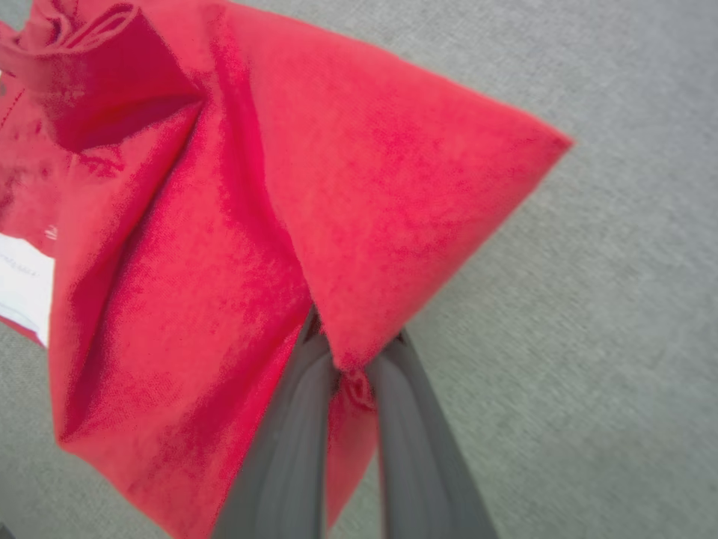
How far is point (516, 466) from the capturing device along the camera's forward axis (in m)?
0.136

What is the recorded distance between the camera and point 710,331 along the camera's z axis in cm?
14.1

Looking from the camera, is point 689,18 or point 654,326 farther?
point 689,18

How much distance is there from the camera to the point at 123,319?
5.43 inches

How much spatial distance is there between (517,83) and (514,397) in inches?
5.15

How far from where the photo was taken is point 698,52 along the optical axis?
16.5cm

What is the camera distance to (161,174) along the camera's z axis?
137mm

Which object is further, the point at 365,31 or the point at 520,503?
the point at 365,31

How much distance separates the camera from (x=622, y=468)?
0.134 meters

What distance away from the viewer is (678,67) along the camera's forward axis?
0.163 metres

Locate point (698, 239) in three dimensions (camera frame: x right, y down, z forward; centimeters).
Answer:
(13.7, -1.2, 14.7)

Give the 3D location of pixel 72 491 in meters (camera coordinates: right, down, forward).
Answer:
(-0.124, 0.097, 0.150)

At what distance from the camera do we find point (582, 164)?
152mm

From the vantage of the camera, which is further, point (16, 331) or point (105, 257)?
point (16, 331)

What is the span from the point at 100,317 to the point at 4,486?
0.340 feet

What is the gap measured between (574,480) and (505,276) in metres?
0.079

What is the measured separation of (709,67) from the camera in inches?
6.44

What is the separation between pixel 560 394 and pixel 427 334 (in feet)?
0.177

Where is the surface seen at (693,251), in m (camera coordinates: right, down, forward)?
(0.134, -0.007, 0.146)

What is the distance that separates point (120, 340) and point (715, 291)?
23.5 cm

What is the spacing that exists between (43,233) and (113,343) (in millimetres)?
56
